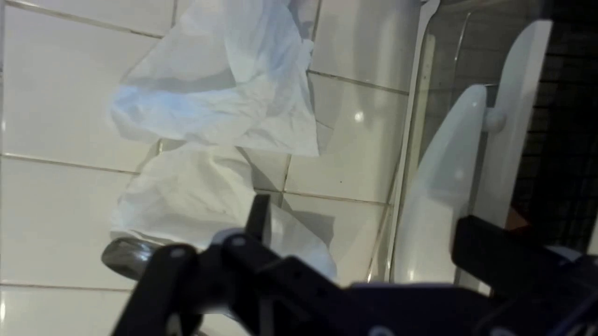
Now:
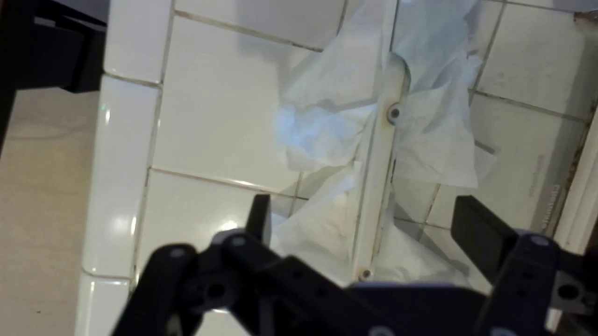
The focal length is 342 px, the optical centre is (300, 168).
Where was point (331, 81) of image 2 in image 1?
[171, 65]
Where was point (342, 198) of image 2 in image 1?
[200, 172]
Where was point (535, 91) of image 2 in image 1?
[361, 68]
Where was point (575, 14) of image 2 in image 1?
[383, 2]
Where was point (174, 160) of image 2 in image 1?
[24, 146]
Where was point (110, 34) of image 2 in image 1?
out of view
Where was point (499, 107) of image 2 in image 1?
[332, 83]
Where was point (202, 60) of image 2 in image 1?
[39, 48]
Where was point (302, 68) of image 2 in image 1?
[143, 53]
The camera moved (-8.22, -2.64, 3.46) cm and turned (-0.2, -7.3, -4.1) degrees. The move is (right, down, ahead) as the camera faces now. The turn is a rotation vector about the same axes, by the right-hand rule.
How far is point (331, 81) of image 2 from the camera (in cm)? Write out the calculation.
In image 1: (171, 65)
Lens distortion: small
Corrected for the turn = (171, 65) rotated by (0.2, 7.3, 4.1) degrees = (226, 60)
Parallax in x = 226 − 331 = -105 px
Pixels from centre = 226 − 300 = -74 px
Depth = (focal length × move right − pixels from centre × move ahead) ÷ parallax = (342 × (-8.22) − (-74) × 3.46) ÷ (-105) = (-2811.24 − (-256.04)) ÷ (-105) = -2555.2 ÷ (-105) = 24.3 cm
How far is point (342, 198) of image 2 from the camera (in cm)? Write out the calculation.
In image 1: (200, 172)
Lens distortion: small
Corrected for the turn = (200, 172) rotated by (0.2, 7.3, 4.1) degrees = (246, 165)
Parallax in x = 246 − 342 = -96 px
Pixels from centre = 246 − 300 = -54 px
Depth = (focal length × move right − pixels from centre × move ahead) ÷ parallax = (342 × (-8.22) − (-54) × 3.46) ÷ (-96) = (-2811.24 − (-186.84)) ÷ (-96) = -2624.4 ÷ (-96) = 27.3 cm
